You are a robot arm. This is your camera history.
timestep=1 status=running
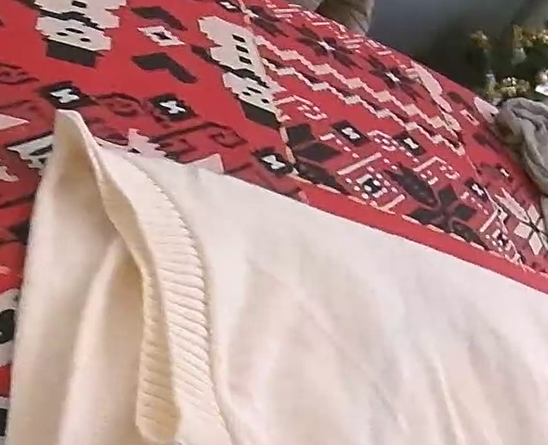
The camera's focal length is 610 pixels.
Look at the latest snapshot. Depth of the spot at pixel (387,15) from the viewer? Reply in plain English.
The scene depth at the spot at pixel (387,15) is 1741 mm.
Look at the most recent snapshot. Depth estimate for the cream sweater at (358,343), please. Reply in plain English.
The cream sweater at (358,343) is at a depth of 279 mm.
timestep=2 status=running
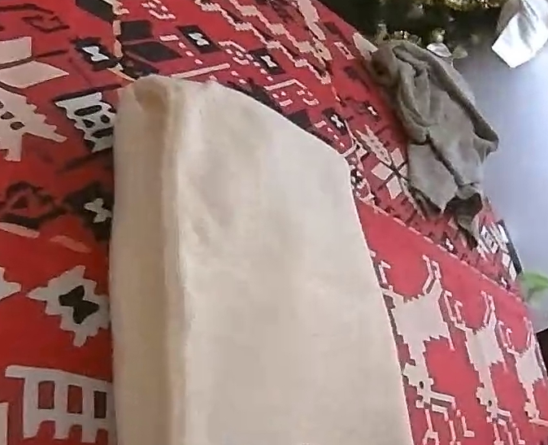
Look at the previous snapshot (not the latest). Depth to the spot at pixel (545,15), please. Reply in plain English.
The distance from the camera to the spot at pixel (545,15) comes out to 1671 mm.
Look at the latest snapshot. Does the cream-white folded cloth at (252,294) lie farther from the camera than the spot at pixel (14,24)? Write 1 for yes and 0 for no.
0
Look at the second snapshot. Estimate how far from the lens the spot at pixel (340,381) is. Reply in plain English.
The z-distance from the camera to the spot at pixel (340,381) is 242 mm.
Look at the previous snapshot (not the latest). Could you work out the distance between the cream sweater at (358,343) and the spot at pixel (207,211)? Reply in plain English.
A straight line from the cream sweater at (358,343) to the spot at pixel (207,211) would be 93 mm long.
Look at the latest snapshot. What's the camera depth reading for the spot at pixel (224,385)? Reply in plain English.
The camera sees the spot at pixel (224,385) at a depth of 193 mm.
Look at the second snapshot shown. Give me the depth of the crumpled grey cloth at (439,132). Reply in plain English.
Relative to the camera, the crumpled grey cloth at (439,132) sits at a depth of 608 mm.
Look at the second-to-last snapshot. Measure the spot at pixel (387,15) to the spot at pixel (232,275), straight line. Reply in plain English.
The segment joining the spot at pixel (387,15) and the spot at pixel (232,275) has a length of 1663 mm.
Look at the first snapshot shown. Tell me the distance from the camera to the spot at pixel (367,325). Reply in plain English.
The spot at pixel (367,325) appears at a camera distance of 290 mm.
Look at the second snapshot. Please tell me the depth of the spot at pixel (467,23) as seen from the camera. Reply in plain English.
From where the picture was taken, the spot at pixel (467,23) is about 1588 mm away.
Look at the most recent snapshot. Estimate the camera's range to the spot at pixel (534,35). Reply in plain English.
Looking through the camera, the spot at pixel (534,35) is about 1460 mm away.
